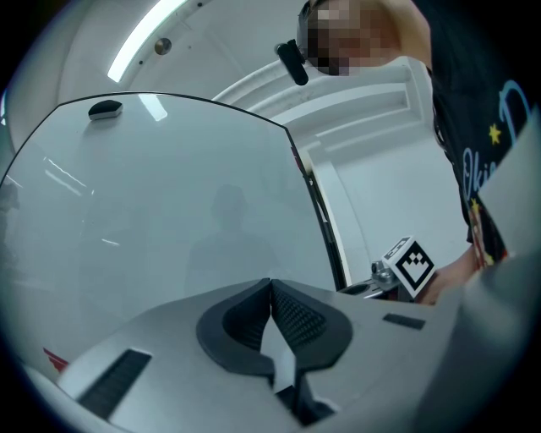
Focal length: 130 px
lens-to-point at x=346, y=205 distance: 0.607 m
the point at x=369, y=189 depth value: 0.607 m
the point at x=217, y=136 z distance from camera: 0.319 m
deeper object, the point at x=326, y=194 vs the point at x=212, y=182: The point at x=326, y=194
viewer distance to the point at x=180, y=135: 0.259 m
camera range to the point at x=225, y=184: 0.271 m
